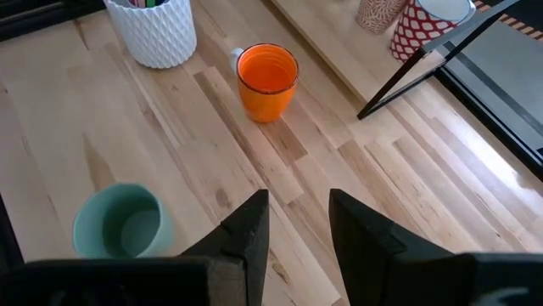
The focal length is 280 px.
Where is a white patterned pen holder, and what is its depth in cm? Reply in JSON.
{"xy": [155, 28], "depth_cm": 40.4}
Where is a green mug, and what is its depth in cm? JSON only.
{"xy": [123, 229], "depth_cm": 36.6}
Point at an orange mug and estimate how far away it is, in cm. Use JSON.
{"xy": [265, 64], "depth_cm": 41.3}
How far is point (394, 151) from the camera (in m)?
0.468
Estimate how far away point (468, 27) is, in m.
0.346
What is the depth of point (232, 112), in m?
0.466
